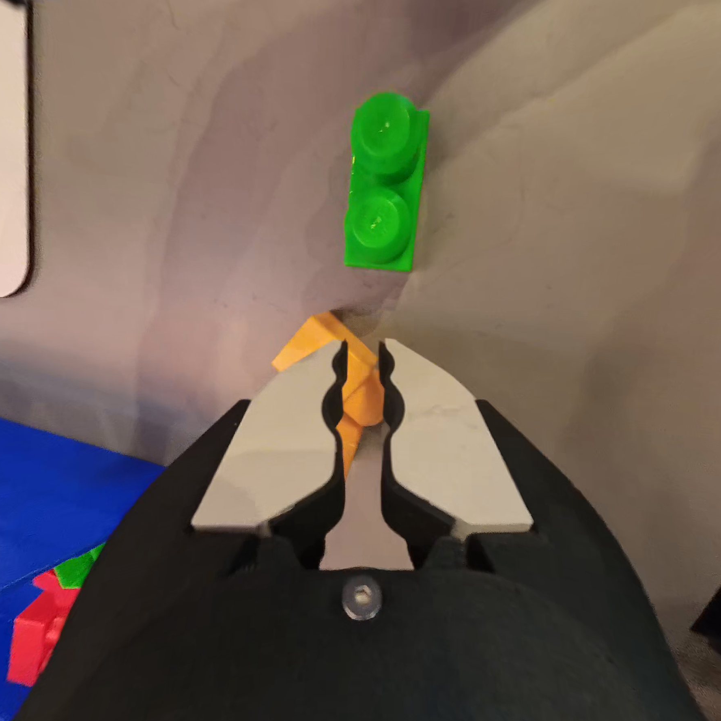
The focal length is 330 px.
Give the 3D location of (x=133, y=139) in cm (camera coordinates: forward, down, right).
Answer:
(17.4, -11.4, -11.7)

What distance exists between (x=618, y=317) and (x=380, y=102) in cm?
14.3

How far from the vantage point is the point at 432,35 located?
0.15m

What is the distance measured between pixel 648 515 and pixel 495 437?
170mm

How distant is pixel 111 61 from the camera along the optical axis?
0.17 metres

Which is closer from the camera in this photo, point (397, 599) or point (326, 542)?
point (397, 599)

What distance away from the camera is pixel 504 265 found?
16.1 centimetres

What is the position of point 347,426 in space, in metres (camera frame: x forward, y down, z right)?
(0.160, 0.033, -0.006)

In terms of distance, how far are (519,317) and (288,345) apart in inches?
4.54

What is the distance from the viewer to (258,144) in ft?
0.55

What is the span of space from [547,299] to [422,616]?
15.7cm

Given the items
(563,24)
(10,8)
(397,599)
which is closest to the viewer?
(397,599)

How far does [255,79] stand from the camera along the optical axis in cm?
16.0

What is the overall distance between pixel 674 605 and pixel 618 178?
0.778 feet

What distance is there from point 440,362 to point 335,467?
0.12 meters

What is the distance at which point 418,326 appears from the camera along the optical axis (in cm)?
17.3

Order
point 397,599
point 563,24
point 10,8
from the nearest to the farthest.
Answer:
1. point 397,599
2. point 563,24
3. point 10,8

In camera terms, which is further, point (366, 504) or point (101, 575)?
point (366, 504)

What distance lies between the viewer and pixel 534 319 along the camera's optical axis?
0.536 feet

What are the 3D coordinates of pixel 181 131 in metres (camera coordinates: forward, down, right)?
(0.170, -0.115, -0.090)

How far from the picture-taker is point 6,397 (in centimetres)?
22.1

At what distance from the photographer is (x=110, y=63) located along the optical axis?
0.553 ft

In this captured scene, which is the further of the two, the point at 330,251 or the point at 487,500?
the point at 330,251
